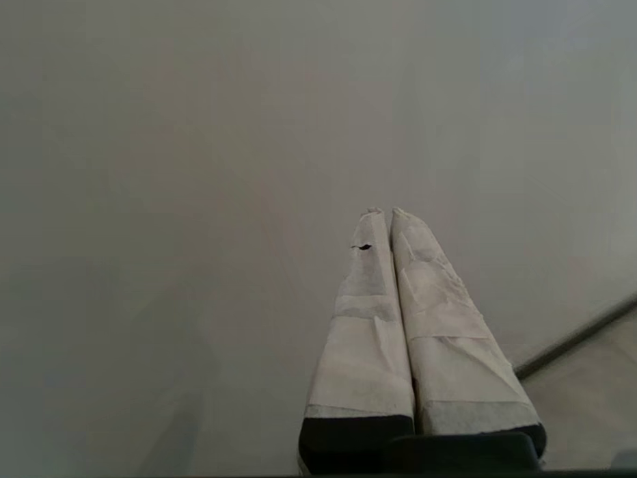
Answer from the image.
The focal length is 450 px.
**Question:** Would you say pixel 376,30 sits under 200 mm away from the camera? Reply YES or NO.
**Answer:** NO

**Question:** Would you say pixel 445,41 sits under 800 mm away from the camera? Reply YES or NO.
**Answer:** YES

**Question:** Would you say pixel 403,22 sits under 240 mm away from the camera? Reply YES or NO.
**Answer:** NO

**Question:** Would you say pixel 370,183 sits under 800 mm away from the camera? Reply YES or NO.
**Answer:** YES

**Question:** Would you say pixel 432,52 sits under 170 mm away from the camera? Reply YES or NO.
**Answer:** NO

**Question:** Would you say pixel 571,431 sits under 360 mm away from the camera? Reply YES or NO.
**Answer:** NO

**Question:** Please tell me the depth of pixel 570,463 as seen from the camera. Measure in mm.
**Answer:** Close to 682 mm.

